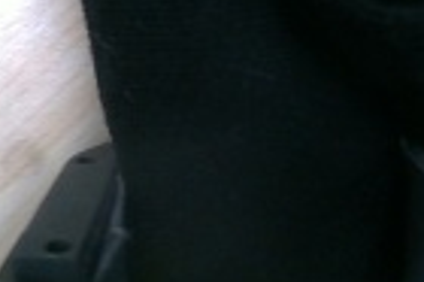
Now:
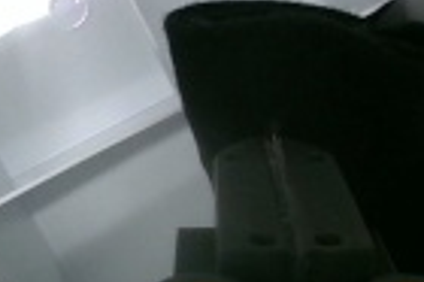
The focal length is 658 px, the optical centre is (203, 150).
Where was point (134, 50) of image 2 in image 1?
out of view
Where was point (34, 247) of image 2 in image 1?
out of view
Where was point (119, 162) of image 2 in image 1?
out of view
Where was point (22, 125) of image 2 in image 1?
out of view
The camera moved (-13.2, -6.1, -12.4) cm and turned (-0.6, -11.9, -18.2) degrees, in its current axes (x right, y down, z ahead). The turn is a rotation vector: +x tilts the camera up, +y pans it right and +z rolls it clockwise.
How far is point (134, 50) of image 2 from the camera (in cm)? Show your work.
Same point in image 1: out of view, so can't triangulate
Depth: about 20.7 cm
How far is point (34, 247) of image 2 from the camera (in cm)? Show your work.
Same point in image 1: out of view, so can't triangulate
Depth: about 19.8 cm
